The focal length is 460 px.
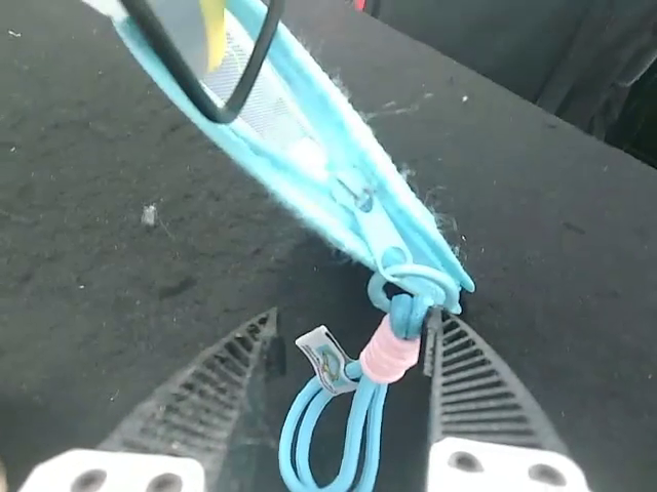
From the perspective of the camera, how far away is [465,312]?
279mm

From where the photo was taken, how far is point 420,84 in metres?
0.44

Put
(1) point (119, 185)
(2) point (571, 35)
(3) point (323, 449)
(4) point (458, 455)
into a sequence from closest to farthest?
1. (4) point (458, 455)
2. (3) point (323, 449)
3. (1) point (119, 185)
4. (2) point (571, 35)

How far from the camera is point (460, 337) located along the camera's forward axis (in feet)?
0.39

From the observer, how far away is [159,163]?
1.072 ft

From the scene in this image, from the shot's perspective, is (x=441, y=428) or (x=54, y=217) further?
(x=54, y=217)

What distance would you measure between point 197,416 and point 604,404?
24.3cm

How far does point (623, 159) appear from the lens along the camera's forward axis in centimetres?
40.0

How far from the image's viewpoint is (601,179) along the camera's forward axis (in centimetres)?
37.8

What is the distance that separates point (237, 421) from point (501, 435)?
5.2 centimetres

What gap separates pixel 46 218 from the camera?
284 mm

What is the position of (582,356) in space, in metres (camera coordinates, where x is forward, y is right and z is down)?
(0.272, 0.143, 0.064)

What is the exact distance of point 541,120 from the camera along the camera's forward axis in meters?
0.42

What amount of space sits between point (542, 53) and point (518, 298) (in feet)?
2.00

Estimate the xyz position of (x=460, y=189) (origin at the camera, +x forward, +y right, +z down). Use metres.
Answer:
(0.349, 0.093, -0.043)

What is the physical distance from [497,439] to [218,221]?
24.6cm

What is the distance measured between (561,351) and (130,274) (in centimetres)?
25.4

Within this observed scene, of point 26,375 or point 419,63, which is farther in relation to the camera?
point 419,63

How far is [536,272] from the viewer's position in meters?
0.31

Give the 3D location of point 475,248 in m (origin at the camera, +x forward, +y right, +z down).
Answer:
(0.313, 0.094, 0.002)

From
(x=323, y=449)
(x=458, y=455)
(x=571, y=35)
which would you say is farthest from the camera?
(x=571, y=35)

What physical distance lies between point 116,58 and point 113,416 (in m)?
0.31
